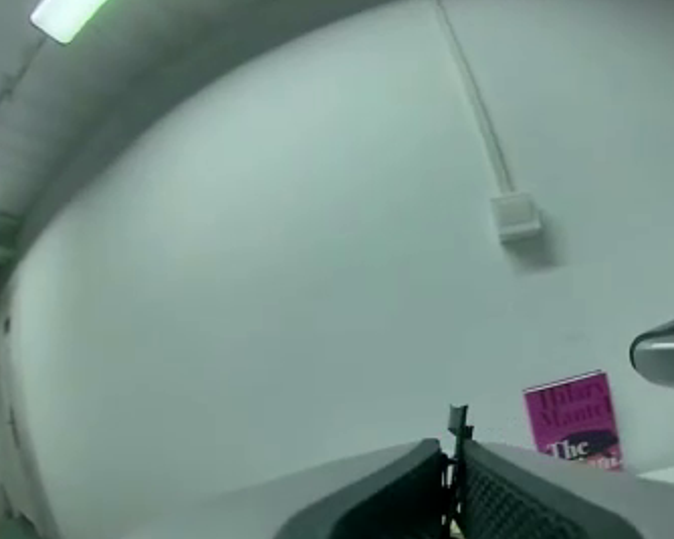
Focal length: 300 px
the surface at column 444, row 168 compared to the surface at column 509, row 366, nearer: the surface at column 509, row 366
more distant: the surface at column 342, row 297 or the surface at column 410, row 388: the surface at column 342, row 297
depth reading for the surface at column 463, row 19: 69 cm
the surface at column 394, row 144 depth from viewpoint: 69 cm
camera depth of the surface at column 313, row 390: 67 cm
